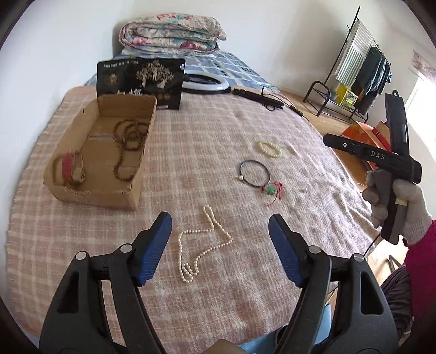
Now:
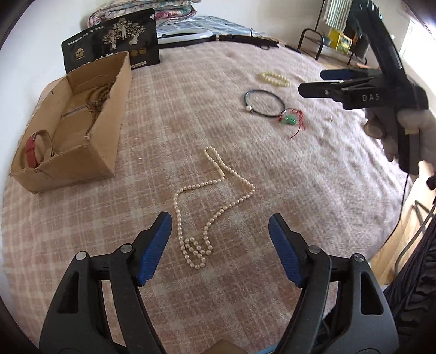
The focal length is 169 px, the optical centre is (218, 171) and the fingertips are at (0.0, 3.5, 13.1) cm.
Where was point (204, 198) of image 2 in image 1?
[198, 240]
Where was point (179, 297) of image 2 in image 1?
[172, 298]
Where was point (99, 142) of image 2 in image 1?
[135, 189]
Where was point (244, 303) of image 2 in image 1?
[212, 309]
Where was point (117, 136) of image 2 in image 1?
[141, 179]
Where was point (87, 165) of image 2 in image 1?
[122, 202]
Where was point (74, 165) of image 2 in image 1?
[111, 199]
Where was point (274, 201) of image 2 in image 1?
[243, 250]
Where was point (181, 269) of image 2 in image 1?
[176, 281]
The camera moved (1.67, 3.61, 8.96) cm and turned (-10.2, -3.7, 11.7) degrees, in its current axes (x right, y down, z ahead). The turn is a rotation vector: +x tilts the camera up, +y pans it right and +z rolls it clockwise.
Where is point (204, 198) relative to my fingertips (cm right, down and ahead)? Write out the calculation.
Same point in image 1: (198, 240)
Lens distortion: small
Without the rotation = (198, 240) rotated by (10.2, 3.7, -11.7) degrees = (220, 208)
Shift in x = 220 - 204 = 16 px
Pixels from centre = 220 - 218 = 2 px
Depth = (focal length × move right - pixels from centre × move ahead) / shift = (169 × 1.67 - 2 × 8.96) / 16 = (282.23 - 17.92) / 16 = 264.31 / 16 = 16.5 cm
Right of the camera = (x - centre x) × depth / focal length = (204 - 218) × 16.5 / 169 = -1.4 cm
Down from the camera = (y - centre y) × depth / focal length = (198 - 171) × 16.5 / 169 = 2.6 cm
Offset = (right, down, depth) - fingertips = (-1.4, 2.6, 16.5) - (0.0, 3.5, 13.1) = (-1.4, -0.9, 3.4) cm
Between the fingers? no
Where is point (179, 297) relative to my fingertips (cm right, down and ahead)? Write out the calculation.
Same point in image 1: (172, 298)
Lens distortion: too large to triangulate
Estimated depth ≈ 11.4 cm
Right of the camera ≈ -3.4 cm
Down from the camera ≈ 11.0 cm
Offset = (right, down, depth) - fingertips = (-3.4, 11.0, 11.4) - (0.0, 3.5, 13.1) = (-3.4, 7.5, -1.7) cm
Between the fingers? no
